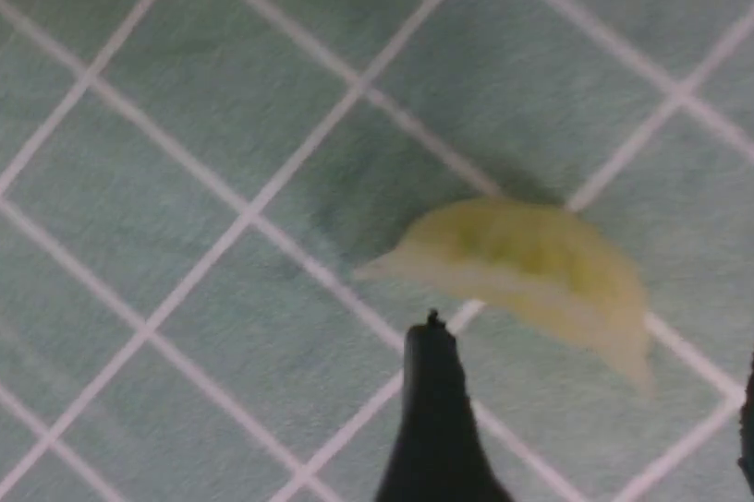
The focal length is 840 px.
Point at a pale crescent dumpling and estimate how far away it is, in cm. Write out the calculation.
Position in the image: (508, 254)
Opposite edges: (511, 312), (555, 207)
Span in the image = √((555 - 511)² + (312 - 207)²) = 114 px
Real span ≈ 2.4 cm
Depth = focal length × real span / span in the image = 840 × 2.4 / 114 = 17.7 cm
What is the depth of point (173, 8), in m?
0.193
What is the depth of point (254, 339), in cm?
19.6
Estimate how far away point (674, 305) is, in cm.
17.6
